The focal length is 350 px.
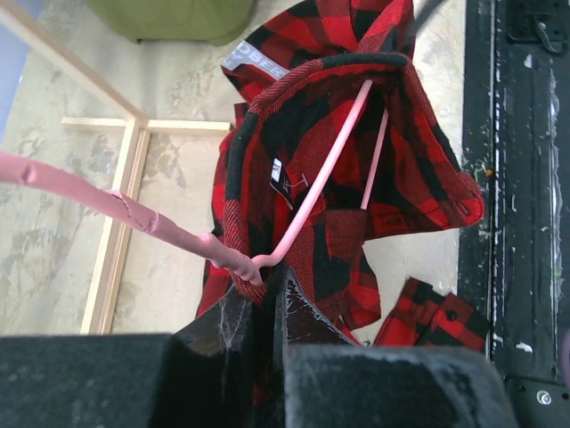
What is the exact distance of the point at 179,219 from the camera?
478 mm

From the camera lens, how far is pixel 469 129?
1.443ft

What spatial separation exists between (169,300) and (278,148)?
363mm

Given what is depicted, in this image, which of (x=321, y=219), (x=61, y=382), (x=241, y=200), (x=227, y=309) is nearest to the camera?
(x=61, y=382)

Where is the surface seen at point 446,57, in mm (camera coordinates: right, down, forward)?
(213, -216, 464)

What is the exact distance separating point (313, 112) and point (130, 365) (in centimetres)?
15.3

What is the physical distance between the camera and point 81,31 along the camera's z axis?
1.895ft

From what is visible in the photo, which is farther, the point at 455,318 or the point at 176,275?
the point at 176,275

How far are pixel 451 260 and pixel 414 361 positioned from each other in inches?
16.60

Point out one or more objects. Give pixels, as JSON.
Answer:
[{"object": "hanger", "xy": [313, 189]}, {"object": "shirt", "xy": [401, 178]}]

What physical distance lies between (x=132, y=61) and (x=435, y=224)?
0.54 m

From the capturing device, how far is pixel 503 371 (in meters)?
0.38

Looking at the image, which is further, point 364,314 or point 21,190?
point 21,190

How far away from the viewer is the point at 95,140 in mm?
527

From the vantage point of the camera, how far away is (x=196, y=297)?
451 mm

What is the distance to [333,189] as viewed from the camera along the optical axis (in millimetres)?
210

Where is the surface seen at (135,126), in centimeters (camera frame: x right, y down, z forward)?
(-21.0, -12.4, 47.1)

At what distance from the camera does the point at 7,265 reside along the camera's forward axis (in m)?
0.51
